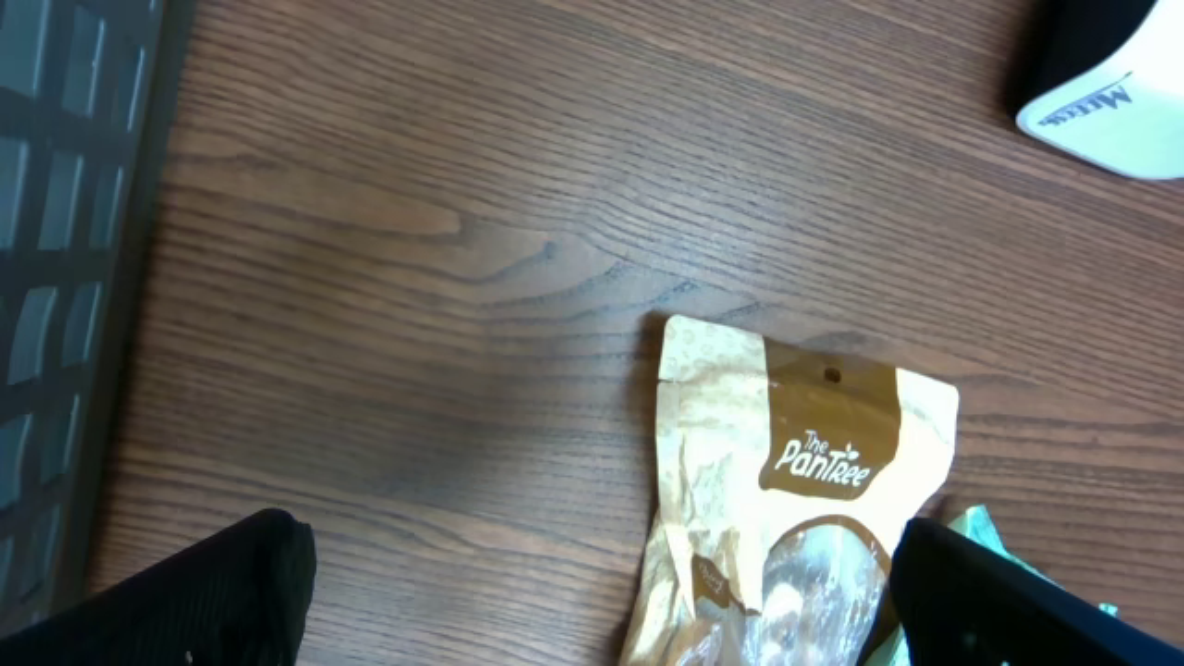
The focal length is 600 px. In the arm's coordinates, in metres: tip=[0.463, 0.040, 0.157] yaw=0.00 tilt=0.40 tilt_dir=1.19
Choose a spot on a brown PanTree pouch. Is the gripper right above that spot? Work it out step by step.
Brown PanTree pouch: pixel (807, 433)
Spot straight below the gripper: (532, 380)
Gap right in the picture ≈ 0.105 m
Gap up in the picture ≈ -0.016 m
Picture right, in the arm's axes = (cos(yaw), sin(yaw)) = (cos(0.00), sin(0.00)) = (1.000, 0.000)
Picture up, in the arm's axes = (-sin(yaw), cos(yaw)) = (0.000, 1.000)
Move = gap right × picture right + gap up × picture up = 0.105 × (1.000, 0.000) + (-0.016) × (0.000, 1.000) = (0.105, -0.016) m
Target = tip + move = (0.463, 0.040) + (0.105, -0.016) = (0.568, 0.024) m
Distance to move = √(0.105² + (-0.016)²) = 0.106 m
Lined up (within 0.02 m)? 0.106 ≥ 0.02, so no
